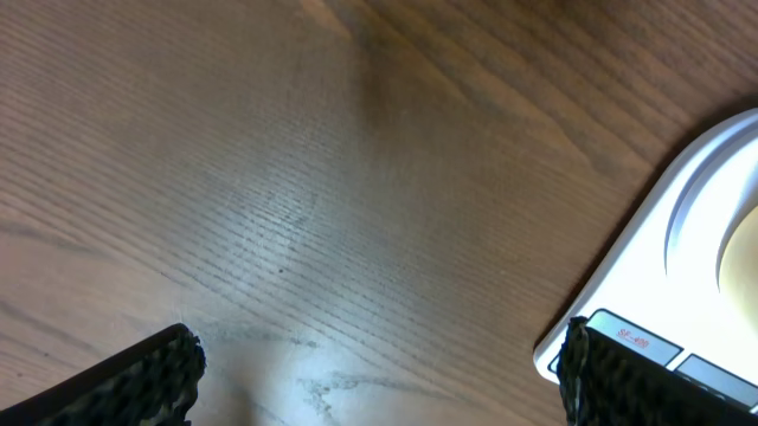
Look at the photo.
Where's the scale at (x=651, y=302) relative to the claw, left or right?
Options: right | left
right
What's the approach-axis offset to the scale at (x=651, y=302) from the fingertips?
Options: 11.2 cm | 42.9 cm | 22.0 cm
11.2 cm
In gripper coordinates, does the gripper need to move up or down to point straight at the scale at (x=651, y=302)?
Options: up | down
down
